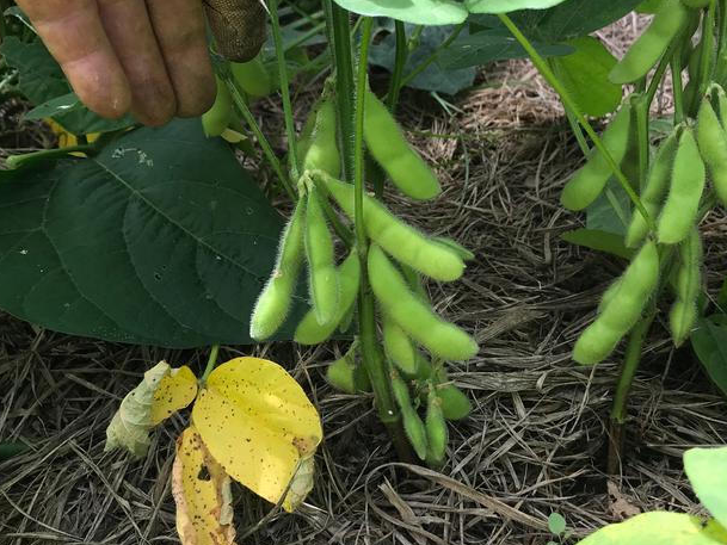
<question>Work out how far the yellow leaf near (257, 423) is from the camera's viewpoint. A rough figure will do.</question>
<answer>24 inches.</answer>
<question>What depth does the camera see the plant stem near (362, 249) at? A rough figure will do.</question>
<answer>21 inches.</answer>
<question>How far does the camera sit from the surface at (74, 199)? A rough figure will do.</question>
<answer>28 inches.</answer>
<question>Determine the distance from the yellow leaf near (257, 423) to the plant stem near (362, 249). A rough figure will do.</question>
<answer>4 inches.</answer>
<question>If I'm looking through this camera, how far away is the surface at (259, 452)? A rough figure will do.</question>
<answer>24 inches.</answer>
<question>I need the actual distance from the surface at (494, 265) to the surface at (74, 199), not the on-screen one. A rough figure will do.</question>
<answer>9 inches.</answer>
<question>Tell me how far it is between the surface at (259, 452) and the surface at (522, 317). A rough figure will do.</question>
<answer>7 inches.</answer>
